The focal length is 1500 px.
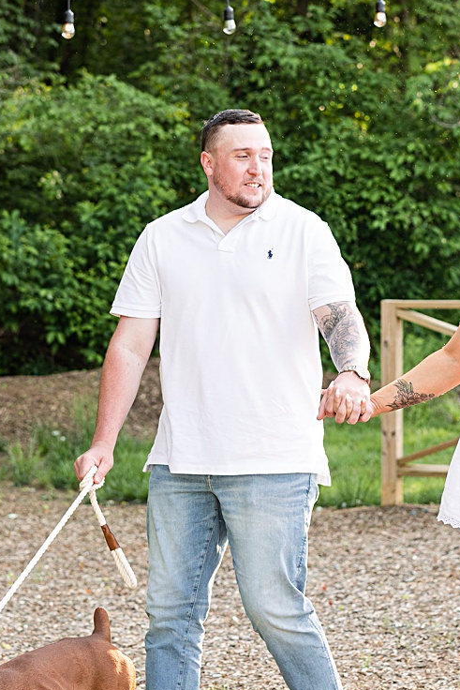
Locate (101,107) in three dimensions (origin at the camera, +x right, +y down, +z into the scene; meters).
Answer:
(-1.14, -2.09, 13.15)

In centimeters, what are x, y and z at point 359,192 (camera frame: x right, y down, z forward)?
(117, -138, 1353)

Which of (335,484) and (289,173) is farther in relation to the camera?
(289,173)

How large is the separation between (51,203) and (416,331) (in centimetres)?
341

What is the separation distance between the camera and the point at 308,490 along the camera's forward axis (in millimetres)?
3589

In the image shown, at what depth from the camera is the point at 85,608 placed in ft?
20.5

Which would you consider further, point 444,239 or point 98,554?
point 444,239

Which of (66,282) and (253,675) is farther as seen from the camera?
(66,282)

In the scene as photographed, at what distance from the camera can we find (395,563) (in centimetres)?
702

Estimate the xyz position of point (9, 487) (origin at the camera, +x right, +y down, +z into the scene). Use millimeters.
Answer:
(-1337, 857, 9307)

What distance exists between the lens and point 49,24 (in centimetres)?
1511

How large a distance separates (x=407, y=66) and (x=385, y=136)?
0.82m

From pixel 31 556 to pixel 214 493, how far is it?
3.96m

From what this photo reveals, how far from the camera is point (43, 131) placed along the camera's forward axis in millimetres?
12919

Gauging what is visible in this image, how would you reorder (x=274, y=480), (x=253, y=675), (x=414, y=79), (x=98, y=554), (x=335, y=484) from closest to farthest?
(x=274, y=480), (x=253, y=675), (x=98, y=554), (x=335, y=484), (x=414, y=79)

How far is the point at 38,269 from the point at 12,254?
0.26 m

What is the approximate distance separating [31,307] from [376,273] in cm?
338

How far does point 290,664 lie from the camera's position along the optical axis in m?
3.65

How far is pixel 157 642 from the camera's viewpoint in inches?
146

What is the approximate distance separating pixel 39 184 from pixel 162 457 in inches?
386

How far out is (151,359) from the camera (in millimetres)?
13081

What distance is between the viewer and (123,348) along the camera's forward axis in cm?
366

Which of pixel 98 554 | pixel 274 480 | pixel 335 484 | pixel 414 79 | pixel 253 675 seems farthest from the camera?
pixel 414 79
